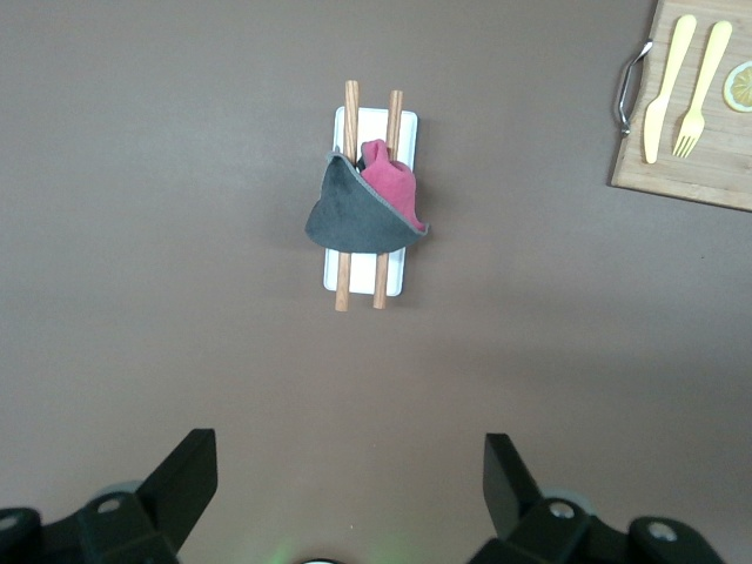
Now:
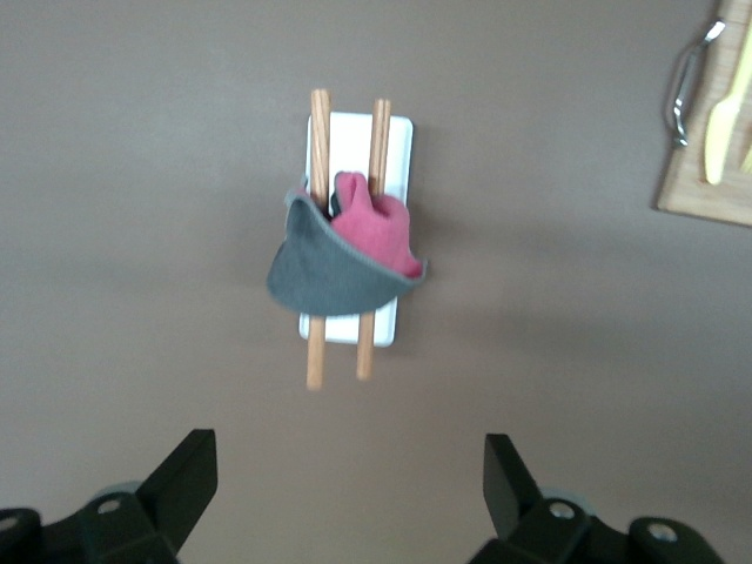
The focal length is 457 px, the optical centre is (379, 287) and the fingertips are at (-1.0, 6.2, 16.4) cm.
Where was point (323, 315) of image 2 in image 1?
[350, 251]
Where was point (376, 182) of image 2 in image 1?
[391, 152]
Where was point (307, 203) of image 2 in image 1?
[343, 159]
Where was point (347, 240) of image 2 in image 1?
[372, 186]
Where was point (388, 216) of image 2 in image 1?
[402, 171]
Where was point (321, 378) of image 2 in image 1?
[346, 304]
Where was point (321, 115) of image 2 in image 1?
[352, 99]
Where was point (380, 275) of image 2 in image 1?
[395, 218]
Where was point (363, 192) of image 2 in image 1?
[384, 152]
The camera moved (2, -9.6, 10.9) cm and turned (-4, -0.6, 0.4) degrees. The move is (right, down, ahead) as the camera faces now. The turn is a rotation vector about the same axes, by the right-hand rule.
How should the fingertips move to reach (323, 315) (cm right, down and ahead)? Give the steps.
In image 1: (350, 251)
Lens distortion: small
Without the rotation = (350, 251) rotated by (4, 0.6, -0.4) degrees = (354, 219)
Disparity in y = 219 − 315 = -96 px
Pixels from centre = 219 − 287 = -68 px
Depth = (focal length × move down − pixels from centre × move ahead) ÷ disparity = (457 × (-9.6) − (-68) × 10.9) ÷ (-96) = (-4387.2 − (-741.2)) ÷ (-96) = -3646 ÷ (-96) = 38.0 cm
Right of the camera = (x − centre x) × depth ÷ focal length = (323 − 379) × 38.0 ÷ 457 = -4.7 cm
Down from the camera = (y − centre y) × depth ÷ focal length = (315 − 287) × 38.0 ÷ 457 = 2.3 cm
From the fingertips = (right, down, depth) − fingertips = (-4.7, 2.3, 38.0) − (-1.0, 6.2, 16.4) = (-3.7, -3.9, 21.6) cm
Between the fingers? no
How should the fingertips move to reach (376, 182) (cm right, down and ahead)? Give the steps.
In image 1: (391, 152)
Lens distortion: small
Without the rotation = (391, 152) rotated by (4, 0.6, -0.4) degrees = (395, 116)
Disparity in y = 116 − 182 = -66 px
Pixels from centre = 116 − 287 = -171 px
Depth = (focal length × move down − pixels from centre × move ahead) ÷ disparity = (457 × (-9.6) − (-171) × 10.9) ÷ (-66) = (-4387.2 − (-1863.9)) ÷ (-66) = -2523.3 ÷ (-66) = 38.2 cm
Right of the camera = (x − centre x) × depth ÷ focal length = (376 − 379) × 38.2 ÷ 457 = -0.3 cm
Down from the camera = (y − centre y) × depth ÷ focal length = (182 − 287) × 38.2 ÷ 457 = -8.8 cm
From the fingertips = (right, down, depth) − fingertips = (-0.3, -8.8, 38.2) − (-1.0, 6.2, 16.4) = (0.7, -15.0, 21.8) cm
Between the fingers? no
